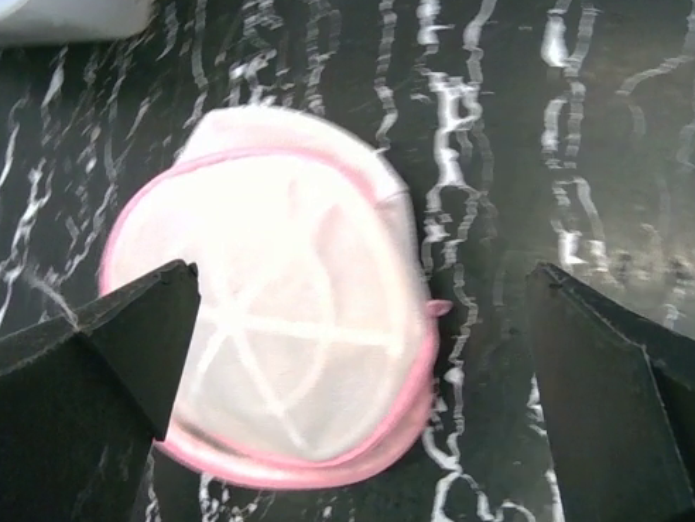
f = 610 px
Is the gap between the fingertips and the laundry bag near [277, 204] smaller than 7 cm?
Nope
